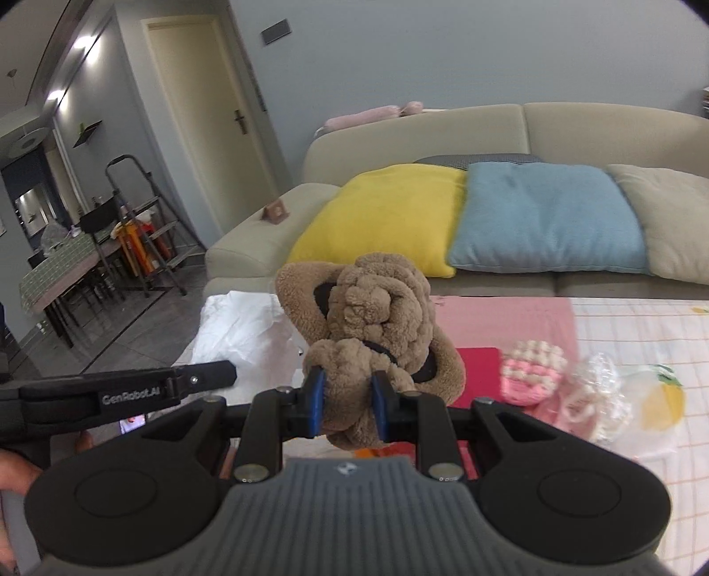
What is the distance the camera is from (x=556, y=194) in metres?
0.566

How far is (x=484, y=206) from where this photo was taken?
0.626 metres

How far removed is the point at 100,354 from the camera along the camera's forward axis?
72.05 inches

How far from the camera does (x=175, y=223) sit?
2163 mm

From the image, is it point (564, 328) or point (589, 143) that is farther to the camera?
point (589, 143)

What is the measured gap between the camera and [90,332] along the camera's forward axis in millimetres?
2187

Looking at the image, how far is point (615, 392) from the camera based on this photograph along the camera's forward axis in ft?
0.962

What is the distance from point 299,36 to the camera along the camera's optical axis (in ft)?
3.906

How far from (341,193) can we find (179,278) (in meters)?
1.904

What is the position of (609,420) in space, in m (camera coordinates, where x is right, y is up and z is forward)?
(0.289, -0.136, 0.269)

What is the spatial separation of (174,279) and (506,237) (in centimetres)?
213.0

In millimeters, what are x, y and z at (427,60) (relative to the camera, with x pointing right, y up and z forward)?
(315, 982, 1081)

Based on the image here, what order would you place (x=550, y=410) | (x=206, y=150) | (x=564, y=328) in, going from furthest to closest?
(x=206, y=150), (x=564, y=328), (x=550, y=410)

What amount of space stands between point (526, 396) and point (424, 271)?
1.115 feet

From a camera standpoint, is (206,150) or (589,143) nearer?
(589,143)

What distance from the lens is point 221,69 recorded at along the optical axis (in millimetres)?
2253

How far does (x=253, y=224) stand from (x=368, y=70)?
33.86 inches
